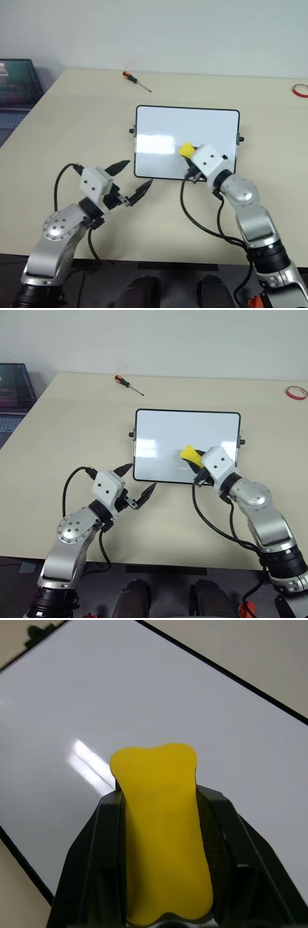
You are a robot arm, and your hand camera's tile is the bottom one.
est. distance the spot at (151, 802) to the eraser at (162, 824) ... 0.9 centimetres
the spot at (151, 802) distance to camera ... 9.0 centimetres
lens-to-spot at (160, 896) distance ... 7.7 centimetres
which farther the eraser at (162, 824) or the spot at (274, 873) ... the eraser at (162, 824)
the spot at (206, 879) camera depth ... 7.7 centimetres
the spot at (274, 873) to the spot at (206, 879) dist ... 2.1 centimetres
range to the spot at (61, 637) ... 22.0 centimetres
